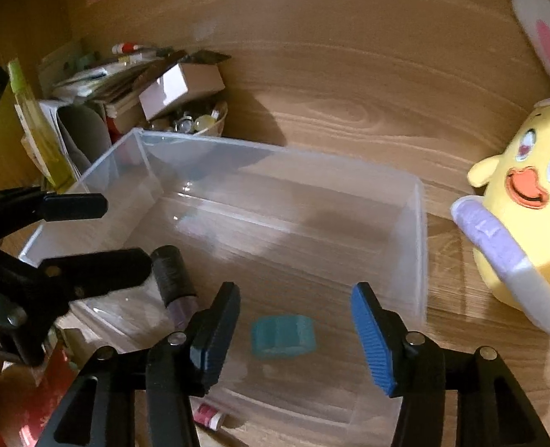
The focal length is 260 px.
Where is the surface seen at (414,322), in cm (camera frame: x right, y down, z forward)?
(6.1, 4.4, 9.6)

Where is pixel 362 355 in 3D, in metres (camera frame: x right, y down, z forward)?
(0.059, 0.091, 0.154)

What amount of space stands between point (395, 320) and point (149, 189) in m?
0.257

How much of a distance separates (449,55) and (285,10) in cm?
16.3

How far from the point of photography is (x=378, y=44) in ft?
0.601

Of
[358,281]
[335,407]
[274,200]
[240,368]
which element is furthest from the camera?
[274,200]

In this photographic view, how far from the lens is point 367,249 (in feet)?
0.688

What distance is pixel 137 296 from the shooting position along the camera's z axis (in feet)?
0.622

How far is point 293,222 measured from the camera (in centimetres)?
23.1

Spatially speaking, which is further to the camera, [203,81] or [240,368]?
[203,81]

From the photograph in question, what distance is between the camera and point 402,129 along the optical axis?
0.775ft

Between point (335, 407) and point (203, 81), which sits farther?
point (203, 81)

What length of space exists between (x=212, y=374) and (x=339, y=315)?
127 mm

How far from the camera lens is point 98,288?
0.086 metres

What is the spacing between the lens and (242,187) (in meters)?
0.224

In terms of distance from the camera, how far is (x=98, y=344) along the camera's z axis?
160mm

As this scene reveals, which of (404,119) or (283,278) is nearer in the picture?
(283,278)

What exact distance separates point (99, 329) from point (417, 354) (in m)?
0.226

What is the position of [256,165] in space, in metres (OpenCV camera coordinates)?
(-0.015, -0.045, 0.198)

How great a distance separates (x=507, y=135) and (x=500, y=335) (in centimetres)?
19.8

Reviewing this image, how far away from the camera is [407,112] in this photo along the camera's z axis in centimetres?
22.0

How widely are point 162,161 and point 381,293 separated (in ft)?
0.761

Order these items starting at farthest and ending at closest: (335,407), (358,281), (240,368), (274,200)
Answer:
1. (274,200)
2. (358,281)
3. (240,368)
4. (335,407)
